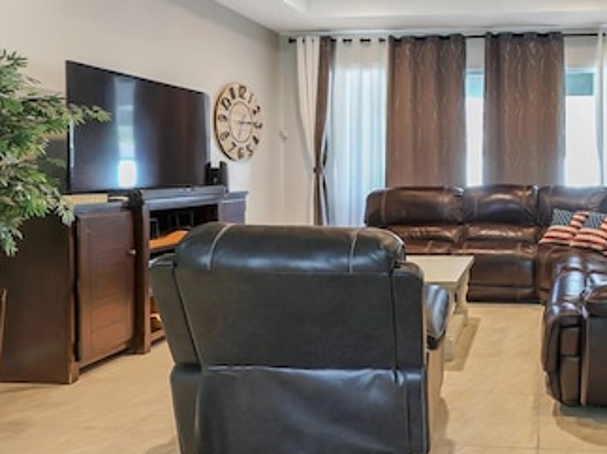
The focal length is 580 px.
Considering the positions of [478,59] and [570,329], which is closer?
[570,329]

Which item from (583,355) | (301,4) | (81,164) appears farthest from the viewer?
(301,4)

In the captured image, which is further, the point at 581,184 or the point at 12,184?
the point at 581,184

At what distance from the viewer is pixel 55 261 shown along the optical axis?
350 centimetres

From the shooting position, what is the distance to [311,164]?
6920 millimetres

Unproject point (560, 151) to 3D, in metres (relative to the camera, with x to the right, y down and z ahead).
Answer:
(2.82, -0.83, 5.95)

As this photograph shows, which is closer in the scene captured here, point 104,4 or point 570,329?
point 570,329

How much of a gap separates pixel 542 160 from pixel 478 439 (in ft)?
14.2

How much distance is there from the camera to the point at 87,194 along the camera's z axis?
383cm

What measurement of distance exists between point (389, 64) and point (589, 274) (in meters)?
3.75

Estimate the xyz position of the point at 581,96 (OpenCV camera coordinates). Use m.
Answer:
(3.11, -1.46, 5.99)

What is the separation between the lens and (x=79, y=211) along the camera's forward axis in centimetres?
349

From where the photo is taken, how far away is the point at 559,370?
261 centimetres

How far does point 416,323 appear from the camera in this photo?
1.94 metres

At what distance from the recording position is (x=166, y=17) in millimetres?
4959

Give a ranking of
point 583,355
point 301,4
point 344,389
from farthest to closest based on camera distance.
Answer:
point 301,4 > point 583,355 > point 344,389

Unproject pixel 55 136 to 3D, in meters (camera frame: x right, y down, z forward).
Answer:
(-1.28, -0.50, 3.37)

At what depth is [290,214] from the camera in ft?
23.5

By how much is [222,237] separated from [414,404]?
0.87m

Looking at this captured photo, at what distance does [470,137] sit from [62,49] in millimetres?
4136

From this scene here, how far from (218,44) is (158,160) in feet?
5.82

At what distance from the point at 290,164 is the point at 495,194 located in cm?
254

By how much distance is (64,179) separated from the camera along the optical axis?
152 inches
